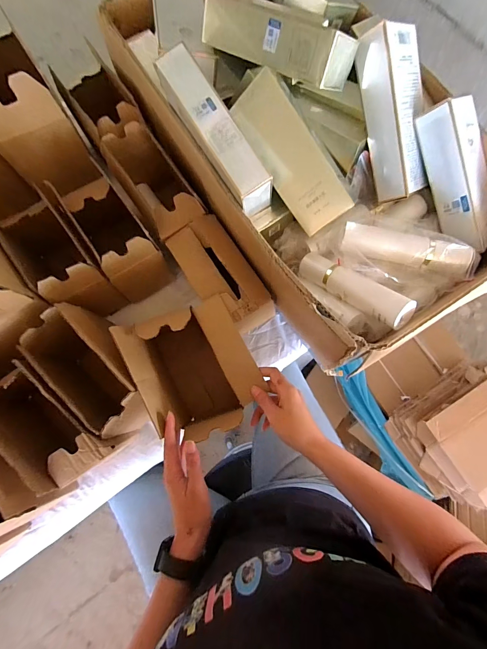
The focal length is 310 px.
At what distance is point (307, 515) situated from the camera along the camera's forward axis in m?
0.440

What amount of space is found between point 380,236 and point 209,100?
279mm

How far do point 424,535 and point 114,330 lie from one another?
1.477 ft

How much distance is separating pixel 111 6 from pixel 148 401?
0.617 m

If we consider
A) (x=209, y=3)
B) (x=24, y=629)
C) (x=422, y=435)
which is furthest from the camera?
(x=24, y=629)

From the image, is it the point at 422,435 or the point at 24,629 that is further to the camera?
the point at 24,629

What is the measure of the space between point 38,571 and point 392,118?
4.959ft

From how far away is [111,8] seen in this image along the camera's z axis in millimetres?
520

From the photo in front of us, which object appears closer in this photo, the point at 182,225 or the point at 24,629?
the point at 182,225

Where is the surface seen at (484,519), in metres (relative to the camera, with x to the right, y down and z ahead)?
(0.616, 0.500, 0.755)

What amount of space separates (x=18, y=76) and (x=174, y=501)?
0.647 meters

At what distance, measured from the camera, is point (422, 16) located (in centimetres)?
60.0

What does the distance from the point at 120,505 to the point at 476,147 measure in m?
0.851

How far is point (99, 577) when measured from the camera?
3.373 feet

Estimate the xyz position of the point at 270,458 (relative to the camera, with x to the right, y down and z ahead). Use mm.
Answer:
(55, 270, 609)

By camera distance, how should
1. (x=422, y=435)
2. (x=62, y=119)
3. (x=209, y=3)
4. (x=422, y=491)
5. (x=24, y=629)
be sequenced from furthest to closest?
(x=24, y=629), (x=422, y=491), (x=422, y=435), (x=62, y=119), (x=209, y=3)

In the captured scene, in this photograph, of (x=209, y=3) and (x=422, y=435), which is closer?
(x=209, y=3)

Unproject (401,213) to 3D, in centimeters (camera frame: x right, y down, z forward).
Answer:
(24.6, -17.0, 48.2)

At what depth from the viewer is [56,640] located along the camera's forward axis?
0.988 m

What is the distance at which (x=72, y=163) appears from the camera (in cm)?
59.2

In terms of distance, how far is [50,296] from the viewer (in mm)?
462

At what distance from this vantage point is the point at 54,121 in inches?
21.32

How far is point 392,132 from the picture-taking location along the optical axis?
42.1 cm
